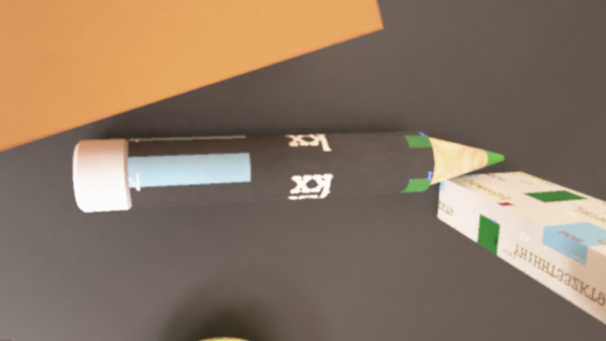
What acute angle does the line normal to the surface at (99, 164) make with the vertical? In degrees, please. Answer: 31
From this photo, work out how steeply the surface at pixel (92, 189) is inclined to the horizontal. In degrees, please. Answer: 9
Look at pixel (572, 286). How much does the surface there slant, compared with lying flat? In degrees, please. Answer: 90
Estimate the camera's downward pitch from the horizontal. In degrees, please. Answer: 70
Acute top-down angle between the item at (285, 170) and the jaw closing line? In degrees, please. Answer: 0
